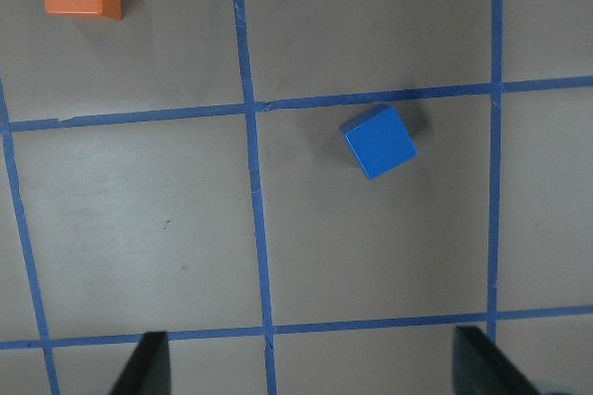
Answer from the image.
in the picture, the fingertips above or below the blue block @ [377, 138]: below
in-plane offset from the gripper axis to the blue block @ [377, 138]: right 7.9 cm, up 5.8 cm
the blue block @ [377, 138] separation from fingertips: 27.7 cm
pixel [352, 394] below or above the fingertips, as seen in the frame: below
